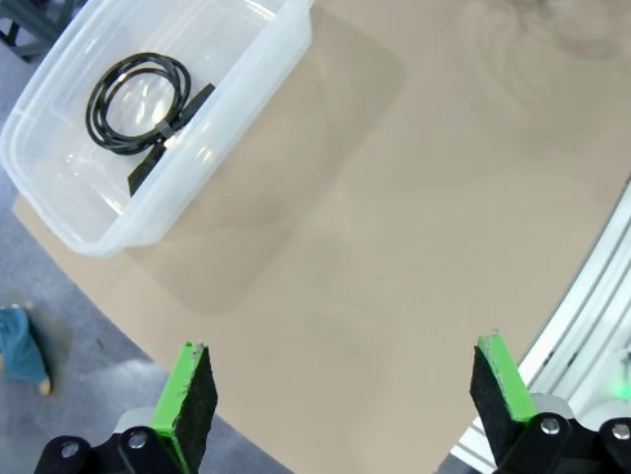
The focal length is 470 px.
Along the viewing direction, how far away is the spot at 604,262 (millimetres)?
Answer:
531 mm
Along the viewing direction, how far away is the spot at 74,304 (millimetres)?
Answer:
1514 mm
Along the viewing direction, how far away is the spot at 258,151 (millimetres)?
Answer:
477 mm
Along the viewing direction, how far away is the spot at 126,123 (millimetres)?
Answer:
498 mm
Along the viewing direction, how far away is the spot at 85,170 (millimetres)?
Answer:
502 mm
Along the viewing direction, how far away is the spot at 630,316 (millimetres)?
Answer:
517 mm
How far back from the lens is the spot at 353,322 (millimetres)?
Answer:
440 mm
